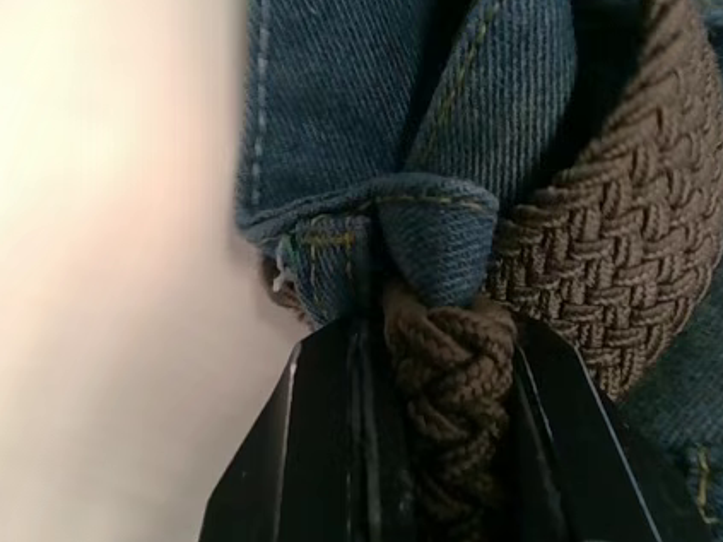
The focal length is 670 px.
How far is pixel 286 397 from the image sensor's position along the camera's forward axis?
69 mm

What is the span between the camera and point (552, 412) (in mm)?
65

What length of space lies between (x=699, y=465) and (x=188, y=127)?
0.09 m

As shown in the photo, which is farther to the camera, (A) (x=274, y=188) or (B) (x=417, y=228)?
(A) (x=274, y=188)

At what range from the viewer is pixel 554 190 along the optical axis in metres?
0.08

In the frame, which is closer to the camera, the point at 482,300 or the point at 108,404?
the point at 482,300

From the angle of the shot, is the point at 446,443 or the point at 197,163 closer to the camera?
the point at 446,443

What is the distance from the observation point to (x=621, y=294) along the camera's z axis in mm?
83

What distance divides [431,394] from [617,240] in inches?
1.24

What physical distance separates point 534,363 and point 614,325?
0.02m

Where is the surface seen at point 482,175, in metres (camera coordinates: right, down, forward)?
(0.015, -0.012, 0.085)

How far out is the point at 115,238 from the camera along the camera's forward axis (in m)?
0.11

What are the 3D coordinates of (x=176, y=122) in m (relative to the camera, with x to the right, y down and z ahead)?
(-0.030, -0.024, 0.110)

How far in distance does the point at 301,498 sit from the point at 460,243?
3.4cm

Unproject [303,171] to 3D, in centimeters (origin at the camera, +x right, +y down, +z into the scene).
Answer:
(-0.9, -1.6, 10.7)

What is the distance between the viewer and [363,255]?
0.09 m

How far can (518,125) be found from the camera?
8.5 cm

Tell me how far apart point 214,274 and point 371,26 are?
4.7cm

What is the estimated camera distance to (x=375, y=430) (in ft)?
0.21

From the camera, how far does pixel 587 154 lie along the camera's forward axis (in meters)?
0.08

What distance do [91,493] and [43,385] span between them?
1.8 centimetres
